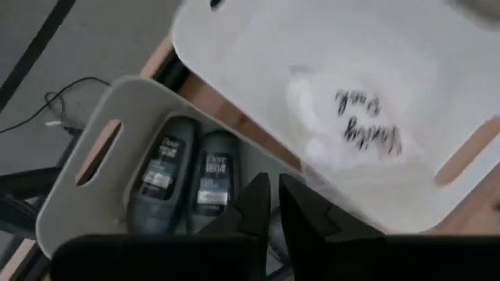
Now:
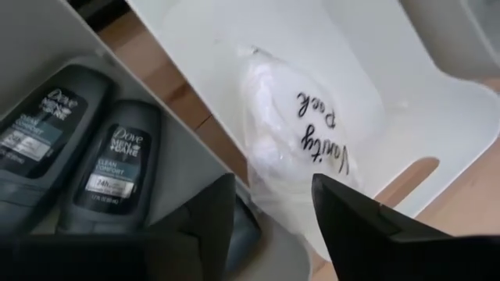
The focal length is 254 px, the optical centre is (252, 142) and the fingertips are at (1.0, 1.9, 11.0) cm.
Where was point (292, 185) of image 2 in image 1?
[343, 172]
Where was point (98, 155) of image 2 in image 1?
[199, 177]
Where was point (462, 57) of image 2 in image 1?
out of view
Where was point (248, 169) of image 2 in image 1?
[302, 166]
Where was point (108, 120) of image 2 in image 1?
[200, 151]
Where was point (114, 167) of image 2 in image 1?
[212, 183]
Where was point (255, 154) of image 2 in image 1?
[306, 154]
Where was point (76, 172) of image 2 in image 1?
[190, 191]
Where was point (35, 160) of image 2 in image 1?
[164, 187]
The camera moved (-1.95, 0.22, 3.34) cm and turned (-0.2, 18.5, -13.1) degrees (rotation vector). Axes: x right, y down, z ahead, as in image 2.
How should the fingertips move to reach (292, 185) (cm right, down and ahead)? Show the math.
Match in image 1: (343, 172)
Lens distortion: small
Corrected for the turn = (343, 172) rotated by (0.2, -18.5, 13.1) degrees = (250, 179)
Disparity in x = 250 - 292 = -42 px
Pixels from centre = 250 - 252 = -2 px
Depth = (focal length · move right - pixels from centre · move ahead) / disparity = (254 · (-1.95) - (-2) · 3.34) / (-42) = (-495.3 - (-6.68)) / (-42) = -488.62 / (-42) = 11.6 cm
Right of the camera = (x - centre x) · depth / focal length = (292 - 252) · 11.6 / 254 = 1.8 cm
Down from the camera = (y - centre y) · depth / focal length = (185 - 142) · 11.6 / 254 = 2.0 cm
From the fingertips = (right, down, depth) - fingertips = (1.8, 2.0, 11.6) - (1.0, 1.9, 11.0) = (0.8, 0.1, 0.6) cm
If I closed now, would that point be between the fingertips? maybe
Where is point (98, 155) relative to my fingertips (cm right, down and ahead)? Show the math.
Match in image 1: (199, 177)
Lens distortion: small
Corrected for the turn = (199, 177) rotated by (0.2, -18.5, 13.1) degrees = (97, 156)
Disparity in x = 97 - 98 = -1 px, too small to triangulate
Depth ≈ 14.3 cm
Right of the camera = (x - centre x) · depth / focal length = (98 - 252) · 14.3 / 254 = -8.7 cm
Down from the camera = (y - centre y) · depth / focal length = (155 - 142) · 14.3 / 254 = 0.7 cm
From the fingertips = (right, down, depth) - fingertips = (-8.7, 0.7, 14.3) - (1.0, 1.9, 11.0) = (-9.7, -1.2, 3.3) cm
If I closed now, would that point be between the fingertips? no
